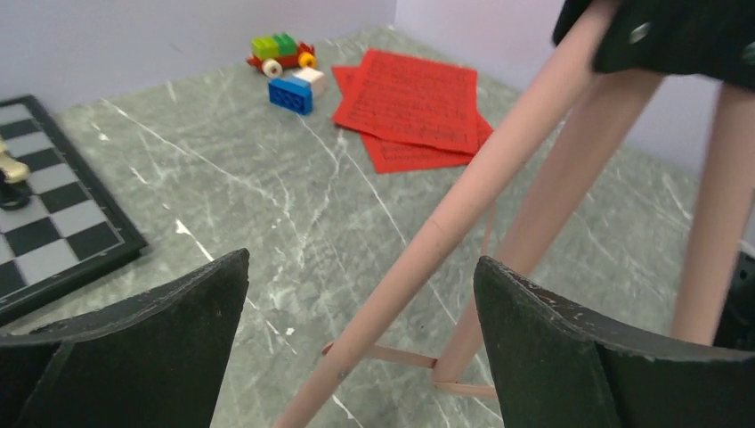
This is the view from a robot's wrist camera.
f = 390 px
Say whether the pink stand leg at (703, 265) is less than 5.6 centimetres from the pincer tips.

no

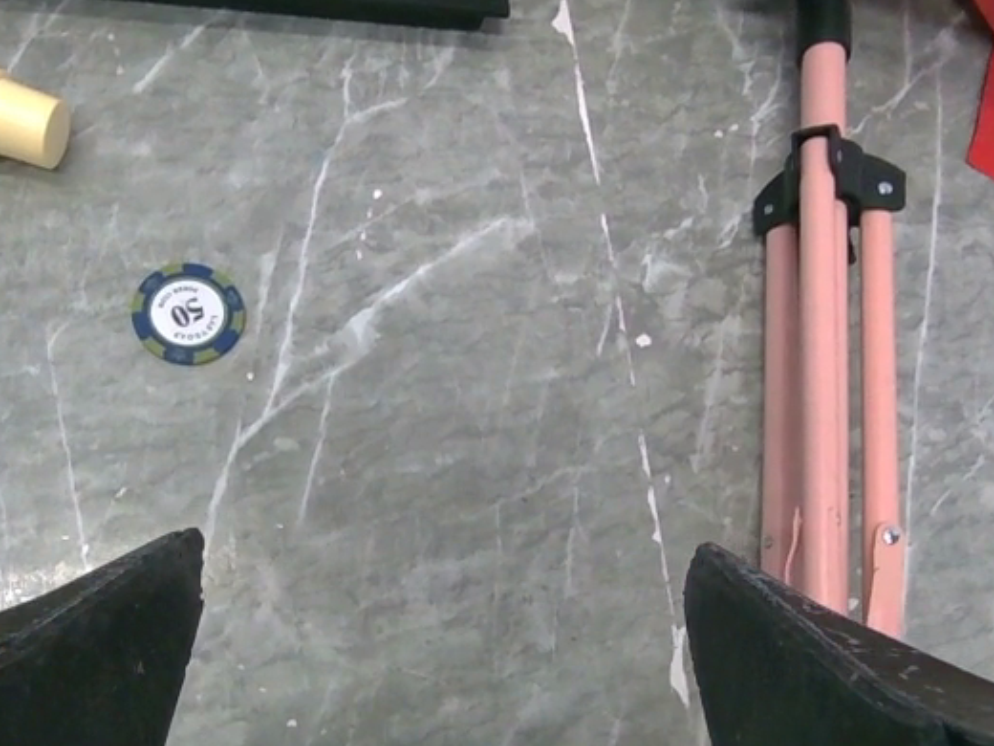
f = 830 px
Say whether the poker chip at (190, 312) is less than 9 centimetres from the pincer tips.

no

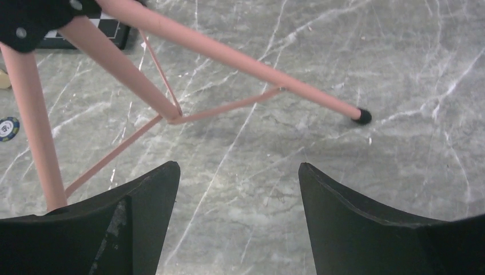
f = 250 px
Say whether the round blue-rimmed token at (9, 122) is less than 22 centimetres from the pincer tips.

no

